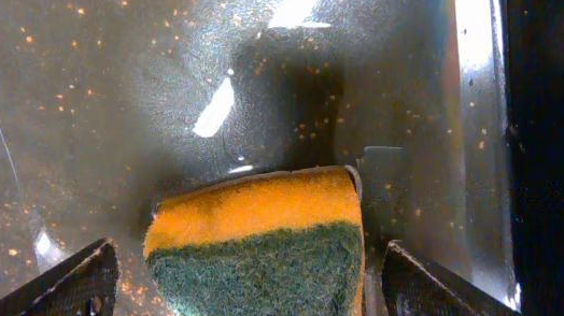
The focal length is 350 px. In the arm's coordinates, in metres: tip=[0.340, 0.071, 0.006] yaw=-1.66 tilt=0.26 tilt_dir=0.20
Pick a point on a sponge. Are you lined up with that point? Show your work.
Sponge: at (255, 244)
Spot straight below the gripper: (248, 258)
Gap right in the image ≈ 0.002 m
Gap up in the image ≈ 0.010 m
Image right, in the arm's axes = (cos(yaw), sin(yaw)) = (cos(-1.66), sin(-1.66)) = (-0.089, -0.996)
Image up, in the arm's axes = (-sin(yaw), cos(yaw)) = (0.996, -0.089)
Move = gap right * image right + gap up * image up = 0.002 * (-0.089, -0.996) + 0.010 * (0.996, -0.089) = (0.010, -0.003) m
Goal = tip + move = (0.340, 0.071) + (0.010, -0.003) = (0.350, 0.068) m
Distance to move = sqrt(0.010^2 + (-0.003)^2) = 0.010 m
Lined up (within 0.02 m)? 0.010 < 0.02, so yes
